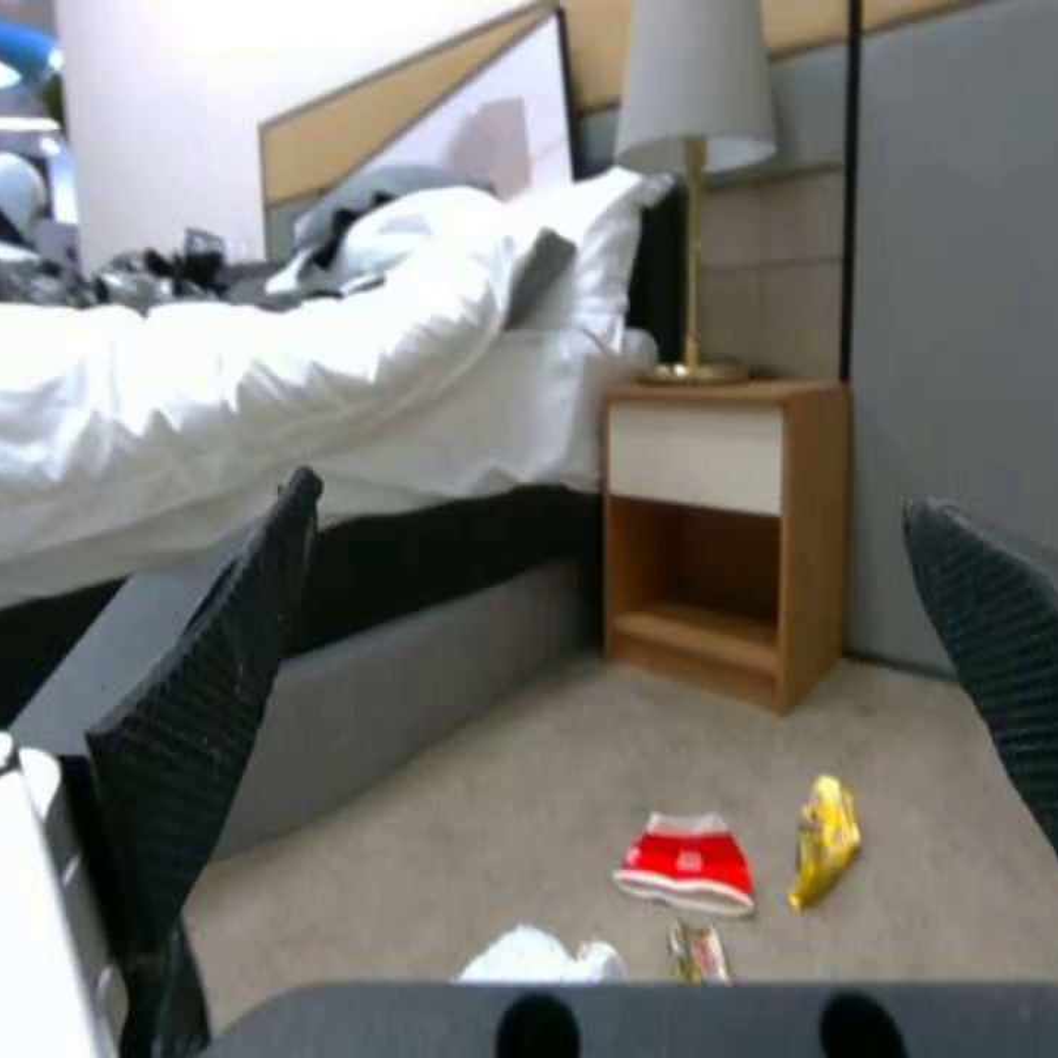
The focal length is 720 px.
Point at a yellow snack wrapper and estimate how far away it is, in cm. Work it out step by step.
Location: (826, 817)
Edges: (819, 899), (837, 781)
Span in pixels = sqrt((837 - 819)^2 + (899 - 781)^2) = 119 px
True span ≈ 14.2 cm
Depth = focal length * true span / span in pixels = 720 * 14.2 / 119 = 85.9 cm
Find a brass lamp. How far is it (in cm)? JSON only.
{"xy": [694, 115], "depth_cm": 124.8}
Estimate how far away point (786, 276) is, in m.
1.374
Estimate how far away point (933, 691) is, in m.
1.291
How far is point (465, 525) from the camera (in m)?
1.188
